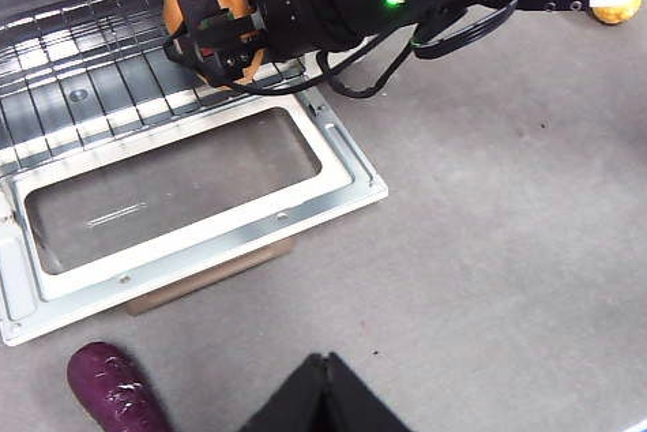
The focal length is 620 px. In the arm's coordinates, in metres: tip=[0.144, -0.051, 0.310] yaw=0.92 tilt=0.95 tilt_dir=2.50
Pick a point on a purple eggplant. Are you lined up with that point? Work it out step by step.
Purple eggplant: pixel (128, 414)
Spot straight below the gripper: below the picture
Error right in the picture ≈ -0.131 m
Error up in the picture ≈ 0.091 m
Picture right, in the arm's axes = (cos(yaw), sin(yaw)) = (cos(0.92), sin(0.92)) = (0.606, 0.796)
Picture up, in the arm's axes = (-sin(yaw), cos(yaw)) = (-0.796, 0.606)
Move = error right · picture right + error up · picture up = -0.131 · (0.606, 0.796) + 0.091 · (-0.796, 0.606) = (-0.152, -0.049) m
Goal = tip + move = (0.144, -0.051) + (-0.152, -0.049) = (-0.008, -0.100) m
Distance to move = √((-0.152)² + (-0.049)²) = 0.160 m
Lined up (within 0.02 m)? 0.160 ≥ 0.02, so no
